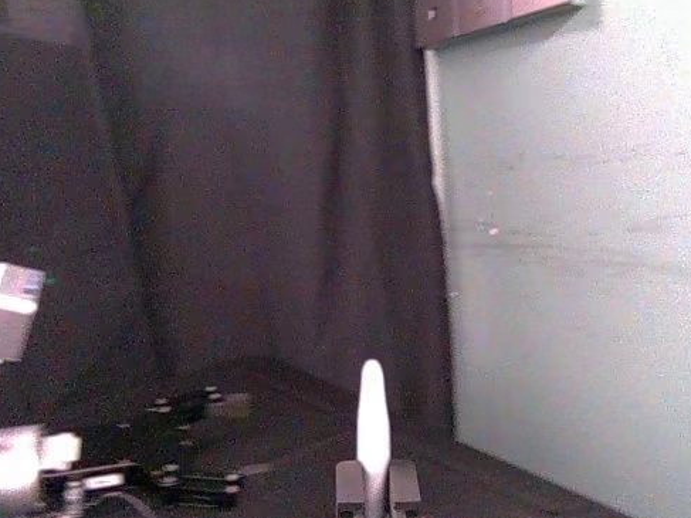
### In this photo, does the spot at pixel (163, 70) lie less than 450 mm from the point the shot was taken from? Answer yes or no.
No.

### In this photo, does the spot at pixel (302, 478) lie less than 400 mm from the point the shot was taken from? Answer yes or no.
No.

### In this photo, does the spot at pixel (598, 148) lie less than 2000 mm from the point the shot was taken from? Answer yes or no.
Yes.

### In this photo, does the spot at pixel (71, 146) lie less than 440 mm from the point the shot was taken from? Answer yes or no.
No.

